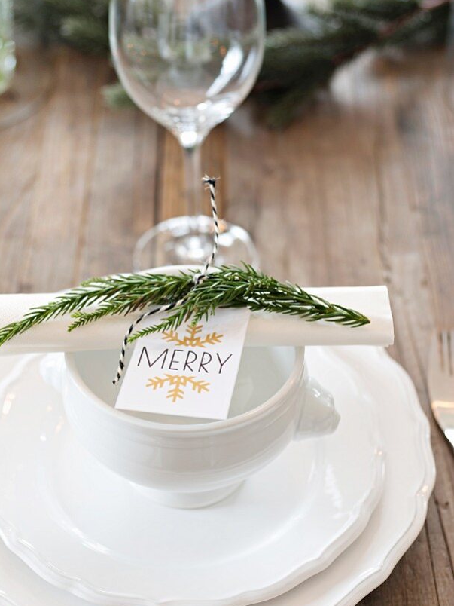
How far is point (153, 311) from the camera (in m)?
0.510
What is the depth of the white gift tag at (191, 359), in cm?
48.2
